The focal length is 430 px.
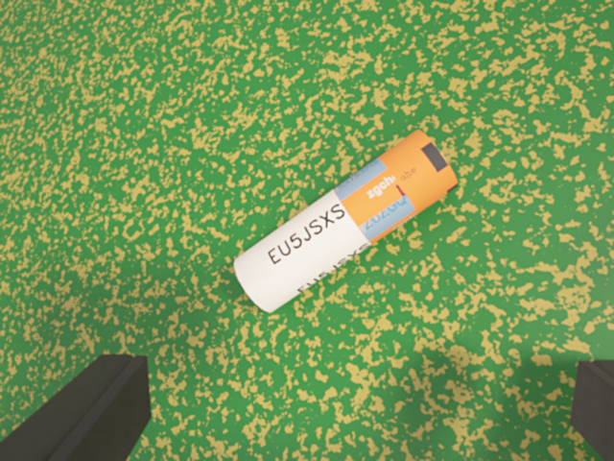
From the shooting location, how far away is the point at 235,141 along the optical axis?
0.558 feet

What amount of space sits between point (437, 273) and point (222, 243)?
78mm

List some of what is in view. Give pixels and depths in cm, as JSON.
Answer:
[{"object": "battery", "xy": [345, 221], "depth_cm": 12.4}]

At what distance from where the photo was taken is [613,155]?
12.2cm

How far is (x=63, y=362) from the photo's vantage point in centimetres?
17.4

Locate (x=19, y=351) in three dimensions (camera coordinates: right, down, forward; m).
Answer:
(-0.123, 0.052, 0.184)

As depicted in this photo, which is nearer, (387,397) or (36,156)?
(387,397)

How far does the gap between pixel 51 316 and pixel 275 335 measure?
105mm

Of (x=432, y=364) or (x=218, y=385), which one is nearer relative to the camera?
(x=432, y=364)

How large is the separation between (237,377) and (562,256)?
10.8cm

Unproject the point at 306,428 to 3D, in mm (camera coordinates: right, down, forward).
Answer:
(0, 62, 134)

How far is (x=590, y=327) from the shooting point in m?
0.11

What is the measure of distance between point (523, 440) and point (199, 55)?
18.5cm

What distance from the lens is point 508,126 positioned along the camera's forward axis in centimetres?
13.4

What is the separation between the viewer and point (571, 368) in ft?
0.37

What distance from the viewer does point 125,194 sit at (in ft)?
0.60

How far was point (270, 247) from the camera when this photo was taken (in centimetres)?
13.1

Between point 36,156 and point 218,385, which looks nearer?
point 218,385
